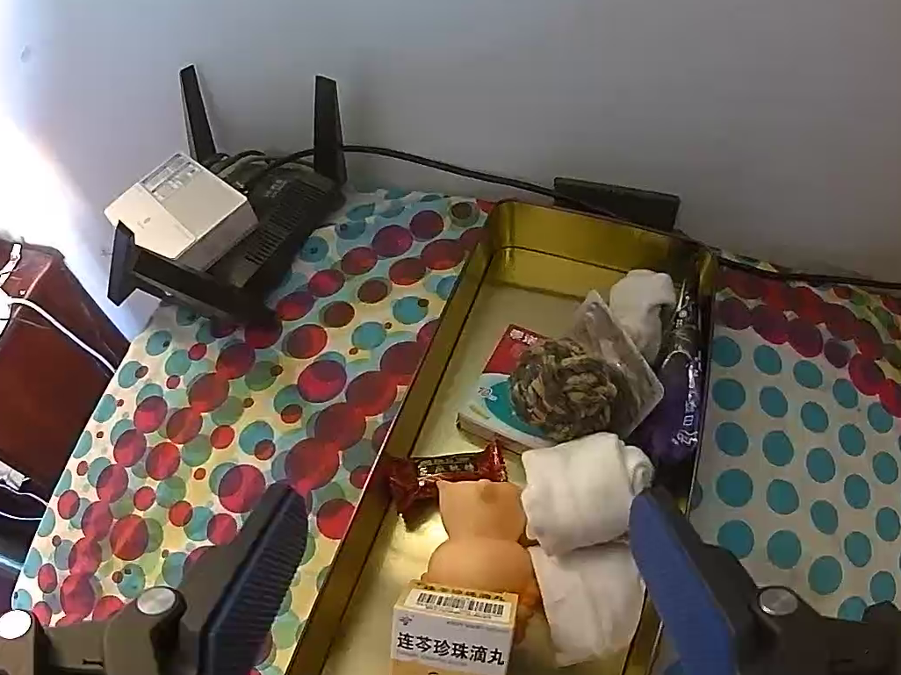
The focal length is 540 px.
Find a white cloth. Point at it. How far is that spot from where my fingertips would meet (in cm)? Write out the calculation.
Where the fingertips would meet: at (465, 482), depth ≈ 13.1 cm
White cloth: at (580, 488), depth ≈ 22.6 cm
Ahead = object depth - fingertip depth = 22.6 - 13.1 = 9.5 cm
Right of the fingertips ≈ 5.0 cm
Down from the fingertips ≈ 2.9 cm
Distance = sqrt(ahead^2 + right^2 + down^2) = sqrt(9.5^2 + 5.0^2 + 2.9^2) = 11.1 cm
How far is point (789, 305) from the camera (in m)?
0.36
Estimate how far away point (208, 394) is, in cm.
34.7
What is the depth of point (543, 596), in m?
0.23
